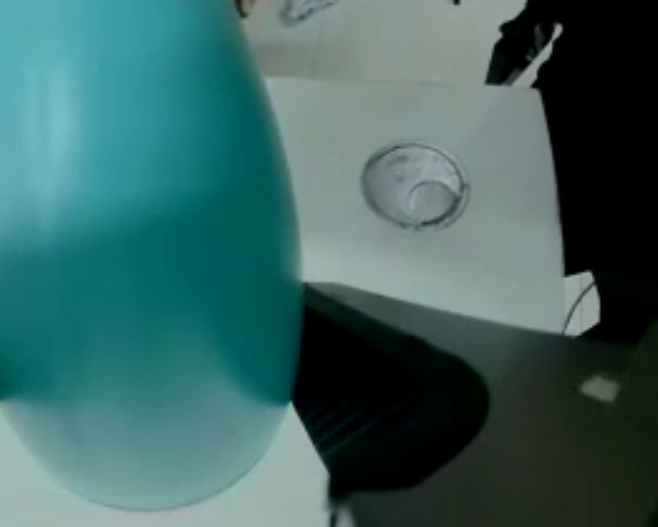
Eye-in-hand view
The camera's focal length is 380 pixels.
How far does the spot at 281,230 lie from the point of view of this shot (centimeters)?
6.9 centimeters
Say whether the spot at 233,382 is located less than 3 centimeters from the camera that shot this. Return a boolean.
false
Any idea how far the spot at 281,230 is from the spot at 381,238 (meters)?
0.182 meters
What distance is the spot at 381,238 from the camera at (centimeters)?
24.7 centimeters
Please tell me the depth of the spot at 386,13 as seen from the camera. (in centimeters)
139.0 centimeters
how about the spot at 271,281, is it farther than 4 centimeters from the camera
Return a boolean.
true
